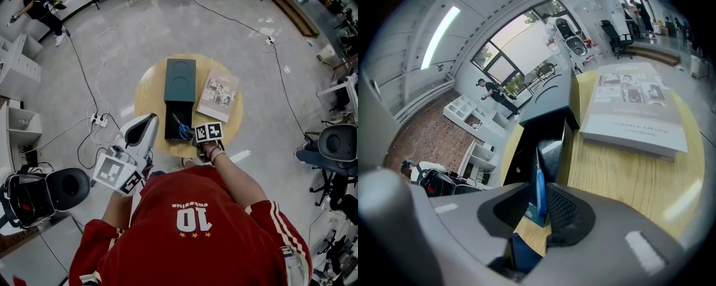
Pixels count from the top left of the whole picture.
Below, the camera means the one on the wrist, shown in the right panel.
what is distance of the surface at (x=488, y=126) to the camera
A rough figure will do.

2.1 m

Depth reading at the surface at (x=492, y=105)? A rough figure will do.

2.7 m

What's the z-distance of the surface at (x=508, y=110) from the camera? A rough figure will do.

2.9 m

